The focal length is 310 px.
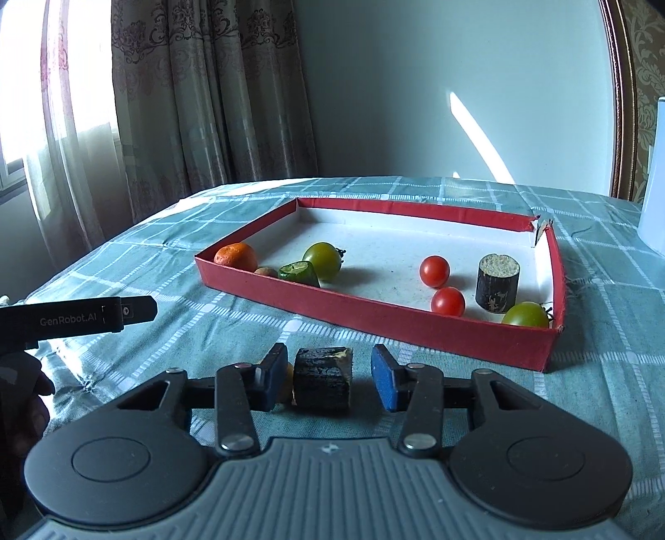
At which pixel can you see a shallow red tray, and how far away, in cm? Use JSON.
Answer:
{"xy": [374, 320], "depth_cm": 20.2}

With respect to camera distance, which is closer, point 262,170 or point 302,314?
point 302,314

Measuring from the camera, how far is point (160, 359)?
21.1cm

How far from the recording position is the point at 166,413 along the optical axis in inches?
2.44

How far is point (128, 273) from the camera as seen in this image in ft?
1.173

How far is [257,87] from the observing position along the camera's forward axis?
105.8 cm

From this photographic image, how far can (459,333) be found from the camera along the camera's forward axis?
17.2 cm

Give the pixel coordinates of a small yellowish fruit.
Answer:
[289,370]

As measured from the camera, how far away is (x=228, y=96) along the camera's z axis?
3.027ft

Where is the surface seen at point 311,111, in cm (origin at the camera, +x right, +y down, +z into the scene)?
(-8.2, -73.6, 123.7)

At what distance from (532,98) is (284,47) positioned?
1.009 metres

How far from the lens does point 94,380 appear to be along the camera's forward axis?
0.187 metres

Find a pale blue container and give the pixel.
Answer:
[655,183]

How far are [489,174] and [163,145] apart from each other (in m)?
1.105

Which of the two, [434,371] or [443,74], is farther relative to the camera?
[443,74]

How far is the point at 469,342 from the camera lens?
0.172 meters

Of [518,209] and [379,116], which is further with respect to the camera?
[379,116]

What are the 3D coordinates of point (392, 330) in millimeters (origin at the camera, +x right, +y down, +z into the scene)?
(41, 35, 199)

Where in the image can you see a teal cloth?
[457, 200]

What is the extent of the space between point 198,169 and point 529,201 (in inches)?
36.21

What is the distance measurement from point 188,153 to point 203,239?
63.6 cm
